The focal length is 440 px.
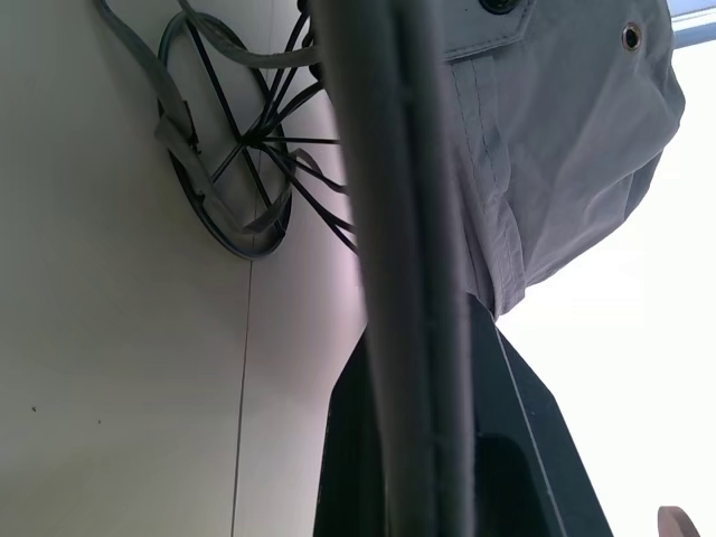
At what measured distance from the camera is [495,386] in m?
0.07

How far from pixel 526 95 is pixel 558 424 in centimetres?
10.6

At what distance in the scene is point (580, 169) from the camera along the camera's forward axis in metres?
0.16

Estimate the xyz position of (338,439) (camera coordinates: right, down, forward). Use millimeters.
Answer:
(-2, 26, 66)

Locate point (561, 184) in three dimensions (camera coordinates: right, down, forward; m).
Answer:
(0.074, -0.030, 0.156)

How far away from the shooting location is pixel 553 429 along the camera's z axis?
0.06m

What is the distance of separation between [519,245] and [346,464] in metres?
0.12

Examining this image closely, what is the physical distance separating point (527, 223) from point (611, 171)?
3.7 centimetres

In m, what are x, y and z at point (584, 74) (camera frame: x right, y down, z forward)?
(0.075, -0.063, 0.142)

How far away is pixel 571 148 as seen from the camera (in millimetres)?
151

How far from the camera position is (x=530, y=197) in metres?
0.15

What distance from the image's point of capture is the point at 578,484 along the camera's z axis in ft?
0.19

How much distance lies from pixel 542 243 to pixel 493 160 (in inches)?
1.88

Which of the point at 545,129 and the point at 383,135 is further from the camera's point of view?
the point at 545,129

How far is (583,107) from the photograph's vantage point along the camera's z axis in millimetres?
147

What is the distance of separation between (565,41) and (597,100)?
0.080 feet

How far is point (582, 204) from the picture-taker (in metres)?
0.17

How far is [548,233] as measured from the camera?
6.56 inches

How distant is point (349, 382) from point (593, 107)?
132 mm
